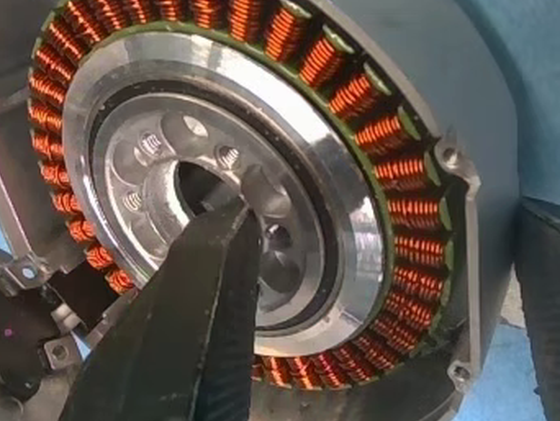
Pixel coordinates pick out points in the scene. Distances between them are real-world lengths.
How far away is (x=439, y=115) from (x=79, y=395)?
2.14 inches

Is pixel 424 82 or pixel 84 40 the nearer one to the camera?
pixel 424 82

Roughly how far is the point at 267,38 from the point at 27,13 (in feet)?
0.181

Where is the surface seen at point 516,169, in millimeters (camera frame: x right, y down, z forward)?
(38, -6, 101)

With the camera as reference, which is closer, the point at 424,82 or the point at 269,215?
the point at 424,82

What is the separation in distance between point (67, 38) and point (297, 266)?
55mm

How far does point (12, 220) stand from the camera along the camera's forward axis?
132 millimetres

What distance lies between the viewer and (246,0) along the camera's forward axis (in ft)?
0.288

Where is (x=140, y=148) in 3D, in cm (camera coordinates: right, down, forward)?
(-2.4, -1.1, 11.4)

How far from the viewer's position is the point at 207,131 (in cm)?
10.5

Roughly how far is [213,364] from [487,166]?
0.154ft

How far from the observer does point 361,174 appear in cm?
9.5

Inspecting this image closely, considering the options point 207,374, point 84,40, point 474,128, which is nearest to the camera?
point 207,374

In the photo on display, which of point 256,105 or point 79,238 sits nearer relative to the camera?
point 256,105

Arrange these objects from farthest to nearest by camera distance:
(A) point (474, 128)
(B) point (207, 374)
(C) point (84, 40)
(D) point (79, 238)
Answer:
1. (D) point (79, 238)
2. (C) point (84, 40)
3. (A) point (474, 128)
4. (B) point (207, 374)

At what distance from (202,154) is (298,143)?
0.019 metres

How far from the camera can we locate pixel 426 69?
0.085m

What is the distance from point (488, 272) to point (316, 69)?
0.129 ft

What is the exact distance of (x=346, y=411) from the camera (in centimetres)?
12.6

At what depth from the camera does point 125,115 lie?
4.35 inches

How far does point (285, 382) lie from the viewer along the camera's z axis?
0.132m

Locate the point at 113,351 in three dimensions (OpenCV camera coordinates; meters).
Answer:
(-0.018, 0.015, 0.072)

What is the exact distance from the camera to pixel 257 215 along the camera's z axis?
10.7 centimetres
